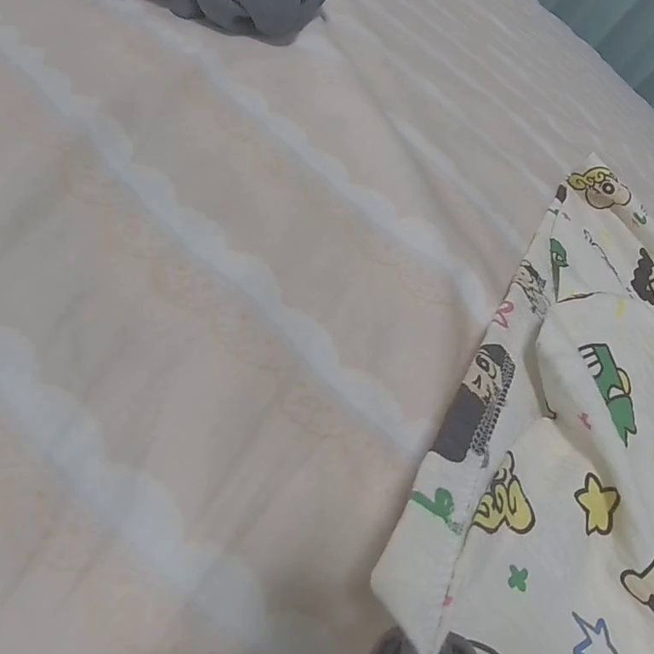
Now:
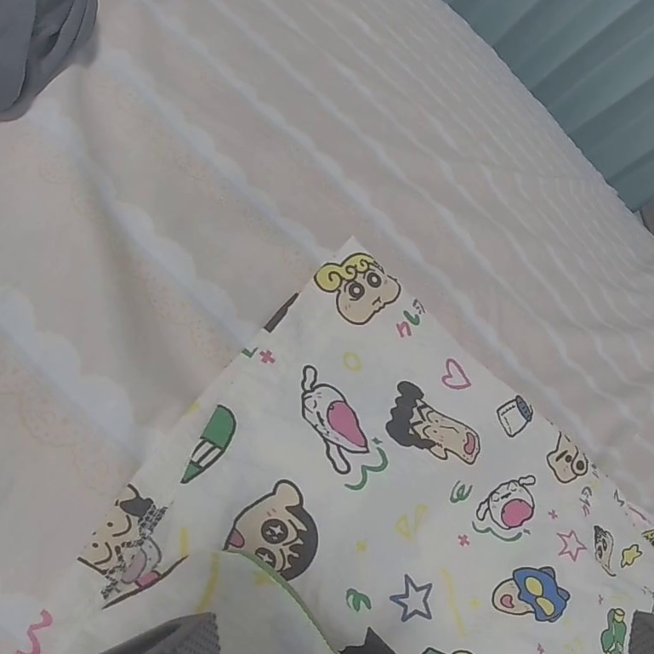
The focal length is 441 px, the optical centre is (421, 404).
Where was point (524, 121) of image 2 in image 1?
[639, 112]
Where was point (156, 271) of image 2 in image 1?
[432, 164]
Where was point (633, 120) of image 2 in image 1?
out of view
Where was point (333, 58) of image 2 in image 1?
[492, 45]
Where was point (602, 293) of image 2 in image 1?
out of view
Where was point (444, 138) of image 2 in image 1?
[588, 117]
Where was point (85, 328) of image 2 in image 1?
[391, 188]
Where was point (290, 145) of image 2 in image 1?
[490, 102]
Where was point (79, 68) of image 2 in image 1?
[321, 20]
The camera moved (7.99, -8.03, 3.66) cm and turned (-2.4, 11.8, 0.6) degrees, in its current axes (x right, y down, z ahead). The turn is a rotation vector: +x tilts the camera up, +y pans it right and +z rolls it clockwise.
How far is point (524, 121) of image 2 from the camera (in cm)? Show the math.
Same point in image 1: (639, 112)
Lens distortion: too large to triangulate
Depth by eye ≈ 74.1 cm
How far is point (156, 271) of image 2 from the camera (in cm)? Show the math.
Same point in image 1: (432, 164)
Lens distortion: too large to triangulate
Depth by eye ≈ 17.9 cm
